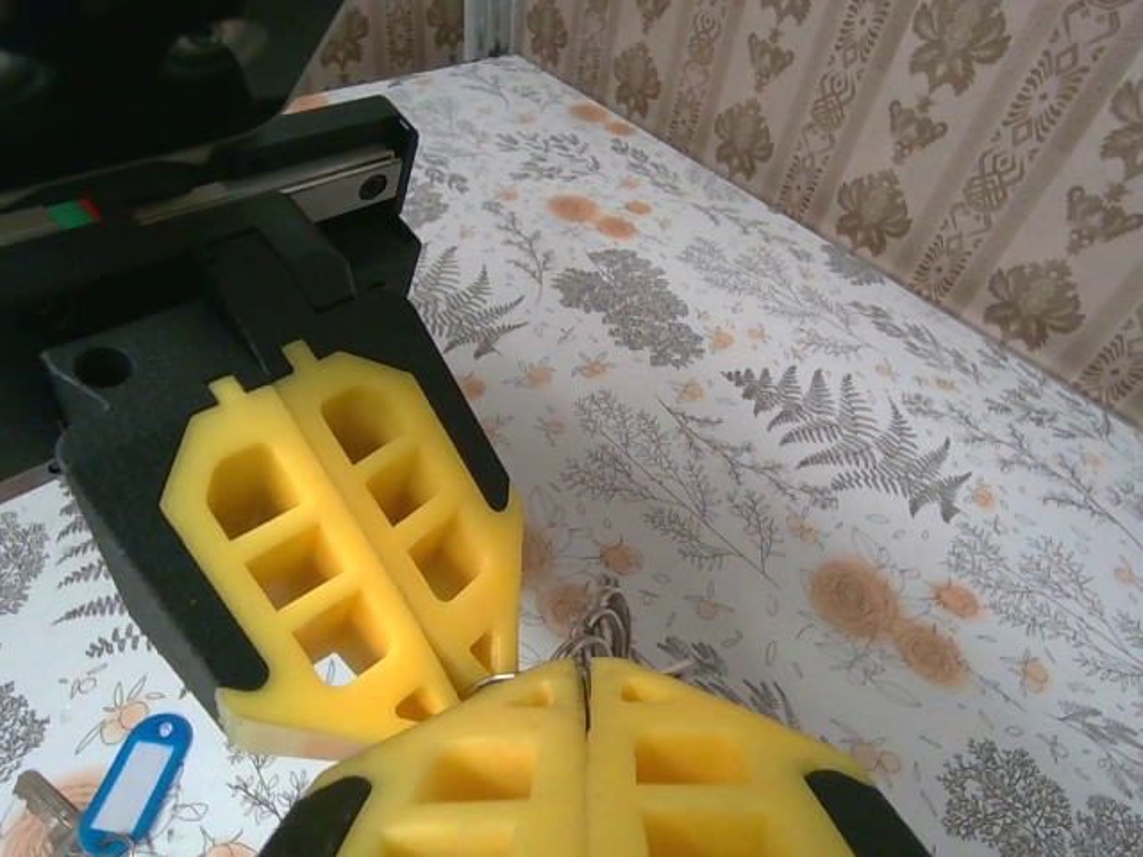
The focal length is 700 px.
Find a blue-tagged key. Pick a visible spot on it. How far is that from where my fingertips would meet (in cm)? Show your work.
Where the fingertips would meet: at (585, 693), depth: about 9.3 cm
Blue-tagged key: at (136, 784), depth: about 25.3 cm
Forward = object depth - fingertip depth = 25.3 - 9.3 = 16.0 cm
Right of the fingertips: about -16.3 cm
Down from the fingertips: about 9.5 cm
Distance = sqrt(forward^2 + right^2 + down^2) = sqrt(16.0^2 + (-16.3)^2 + 9.5^2) = 24.7 cm
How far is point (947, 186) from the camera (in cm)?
52.3
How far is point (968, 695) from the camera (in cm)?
32.1
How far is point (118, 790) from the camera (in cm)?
25.1
